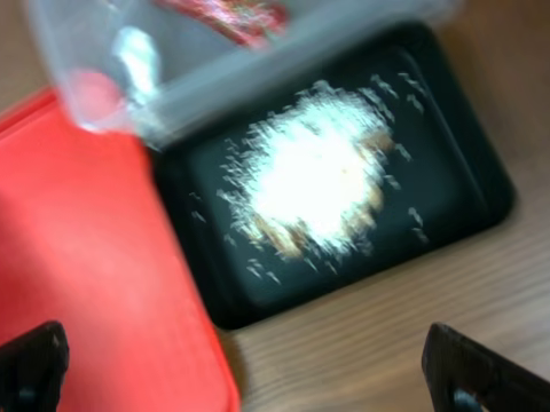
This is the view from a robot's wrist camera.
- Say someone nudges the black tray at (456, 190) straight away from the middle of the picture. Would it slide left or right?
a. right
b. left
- a
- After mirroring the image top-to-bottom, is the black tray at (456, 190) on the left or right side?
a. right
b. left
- a
